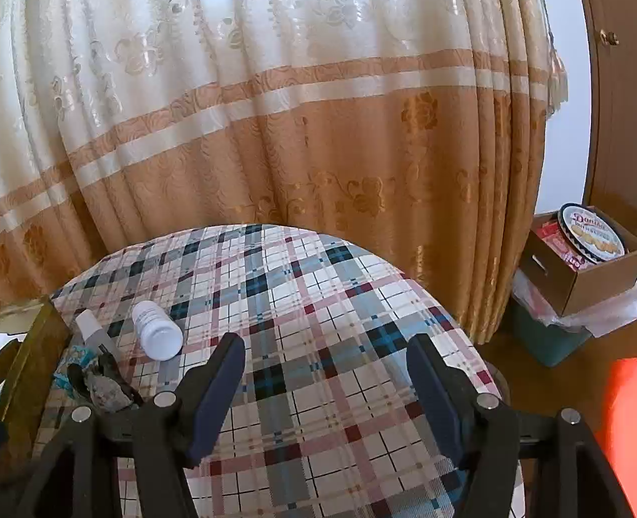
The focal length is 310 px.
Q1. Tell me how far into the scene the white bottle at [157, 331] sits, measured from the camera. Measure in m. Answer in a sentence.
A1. The camera sees the white bottle at [157, 331] at a depth of 0.206 m.

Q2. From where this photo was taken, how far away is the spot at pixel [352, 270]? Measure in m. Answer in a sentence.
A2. The distance between the lens and the spot at pixel [352, 270] is 0.259 m.

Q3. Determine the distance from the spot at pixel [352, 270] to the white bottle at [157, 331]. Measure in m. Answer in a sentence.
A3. The spot at pixel [352, 270] and the white bottle at [157, 331] are 0.166 m apart.

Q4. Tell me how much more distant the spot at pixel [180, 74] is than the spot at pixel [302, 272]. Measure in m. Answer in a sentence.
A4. The additional distance from the camera to the spot at pixel [180, 74], beyond the spot at pixel [302, 272], is 0.051 m.

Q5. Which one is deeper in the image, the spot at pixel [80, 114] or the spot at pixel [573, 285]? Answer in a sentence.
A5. Of the spot at pixel [573, 285] and the spot at pixel [80, 114], the one sitting further away is the spot at pixel [573, 285].

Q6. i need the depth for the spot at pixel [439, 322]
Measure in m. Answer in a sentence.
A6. The spot at pixel [439, 322] has a depth from the camera of 0.192 m.

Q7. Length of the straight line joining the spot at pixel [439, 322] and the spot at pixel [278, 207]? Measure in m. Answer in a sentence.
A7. Measured in 3D, the distance from the spot at pixel [439, 322] to the spot at pixel [278, 207] is 0.354 m.

